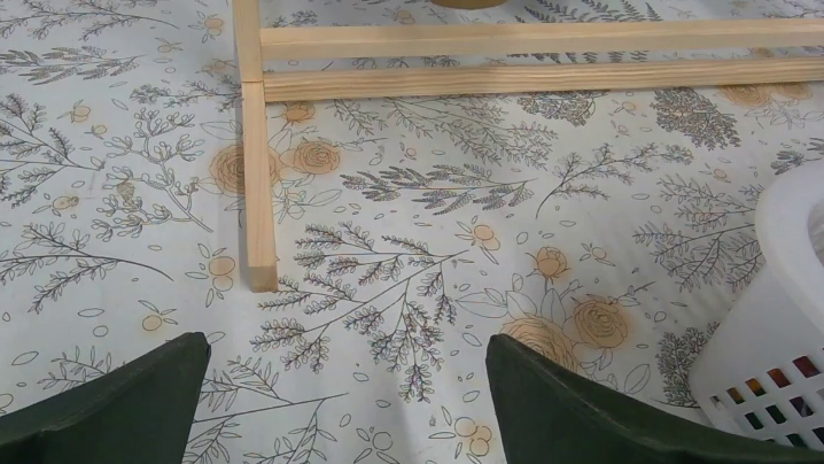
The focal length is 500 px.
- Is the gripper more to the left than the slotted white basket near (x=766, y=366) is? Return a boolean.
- True
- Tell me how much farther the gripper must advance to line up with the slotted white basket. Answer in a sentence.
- The fingertips would draw level with the slotted white basket after a forward move of 0.3 inches.
